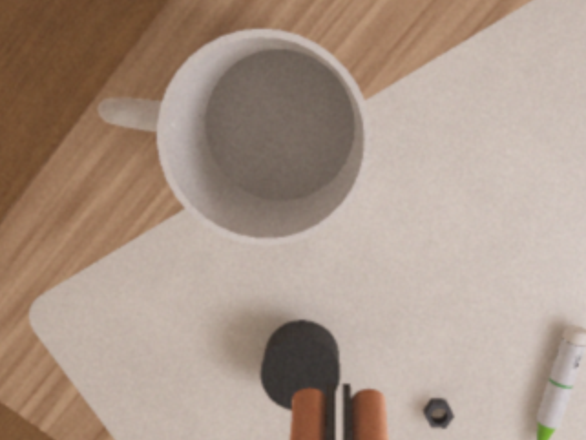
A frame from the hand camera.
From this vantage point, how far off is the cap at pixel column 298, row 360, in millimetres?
Somewhere near 375 mm.
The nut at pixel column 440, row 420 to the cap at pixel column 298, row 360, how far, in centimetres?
Approximately 10.3 cm.
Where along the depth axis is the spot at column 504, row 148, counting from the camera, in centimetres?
Estimated at 37.5 cm.
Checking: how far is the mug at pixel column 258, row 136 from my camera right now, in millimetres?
377 mm or so.
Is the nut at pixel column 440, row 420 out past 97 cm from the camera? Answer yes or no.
No.
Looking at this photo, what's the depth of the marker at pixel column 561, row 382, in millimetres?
It's roughly 387 mm from the lens.
